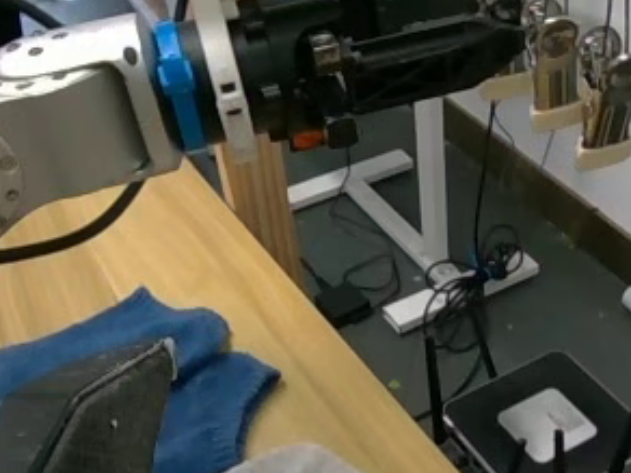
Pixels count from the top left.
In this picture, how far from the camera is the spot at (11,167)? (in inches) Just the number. 12.0
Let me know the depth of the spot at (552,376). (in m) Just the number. 1.250
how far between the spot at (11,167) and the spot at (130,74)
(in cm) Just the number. 5.2
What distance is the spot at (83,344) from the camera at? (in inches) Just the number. 21.9
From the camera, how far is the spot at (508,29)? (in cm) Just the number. 31.9
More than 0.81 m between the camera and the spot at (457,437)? Yes
